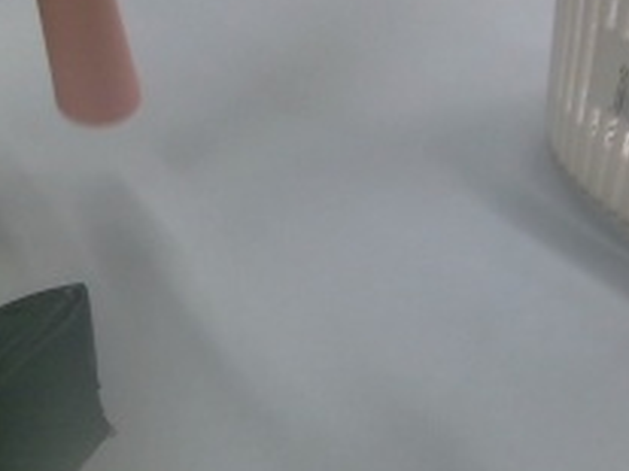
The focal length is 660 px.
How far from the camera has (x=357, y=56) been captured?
354 millimetres

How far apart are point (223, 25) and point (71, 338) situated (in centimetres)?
34.4

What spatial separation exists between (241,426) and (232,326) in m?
0.040

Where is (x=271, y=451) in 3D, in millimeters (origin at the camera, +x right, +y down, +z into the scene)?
(-12, 64, 194)

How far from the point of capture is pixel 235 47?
378mm

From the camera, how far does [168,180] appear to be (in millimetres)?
296

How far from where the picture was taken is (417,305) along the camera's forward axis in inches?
8.92

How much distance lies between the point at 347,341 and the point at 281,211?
0.241ft

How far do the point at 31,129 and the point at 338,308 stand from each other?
0.205 m

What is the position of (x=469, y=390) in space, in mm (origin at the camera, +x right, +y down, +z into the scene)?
(48, 48, 200)

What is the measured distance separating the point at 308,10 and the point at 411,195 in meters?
0.182

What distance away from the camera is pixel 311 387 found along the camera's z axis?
0.209 meters

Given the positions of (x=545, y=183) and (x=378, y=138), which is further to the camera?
(x=378, y=138)

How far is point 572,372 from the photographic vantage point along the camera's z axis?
199 mm

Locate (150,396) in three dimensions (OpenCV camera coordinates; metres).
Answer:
(-0.053, 0.052, 0.214)

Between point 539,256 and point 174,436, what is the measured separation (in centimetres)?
13.9

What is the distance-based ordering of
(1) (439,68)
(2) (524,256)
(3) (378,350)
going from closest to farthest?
(3) (378,350) < (2) (524,256) < (1) (439,68)

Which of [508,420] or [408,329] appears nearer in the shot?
[508,420]

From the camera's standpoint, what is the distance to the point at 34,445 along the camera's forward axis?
7.4 cm

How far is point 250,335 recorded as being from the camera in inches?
8.92

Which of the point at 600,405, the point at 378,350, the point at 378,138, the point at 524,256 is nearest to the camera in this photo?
the point at 600,405

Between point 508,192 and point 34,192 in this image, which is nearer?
point 508,192

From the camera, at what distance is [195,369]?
220mm
